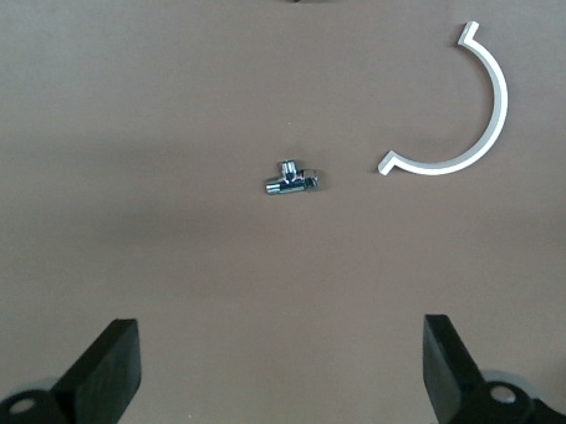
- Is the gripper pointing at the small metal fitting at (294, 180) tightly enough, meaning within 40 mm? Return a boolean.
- true
